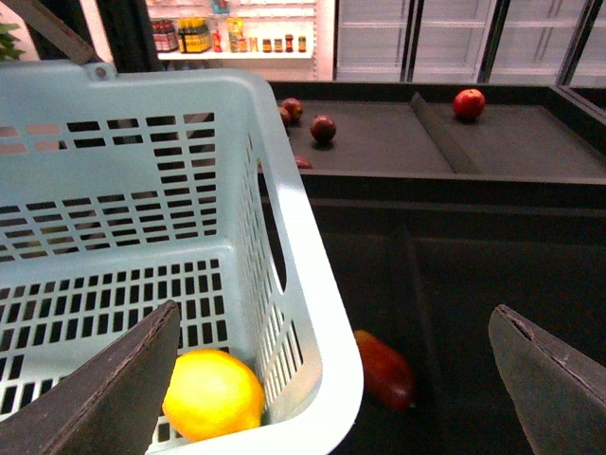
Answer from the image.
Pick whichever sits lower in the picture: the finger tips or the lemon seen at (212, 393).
The lemon seen at (212, 393) is lower in the picture.
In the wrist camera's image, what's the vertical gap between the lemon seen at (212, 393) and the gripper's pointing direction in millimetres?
The up/down move of the end effector in its own frame that lines it up with the lemon seen at (212, 393) is 164 mm down.
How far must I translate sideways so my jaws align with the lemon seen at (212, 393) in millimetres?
Seen from the wrist camera, the lemon seen at (212, 393) is offset from the fingertips by 73 mm to the left.
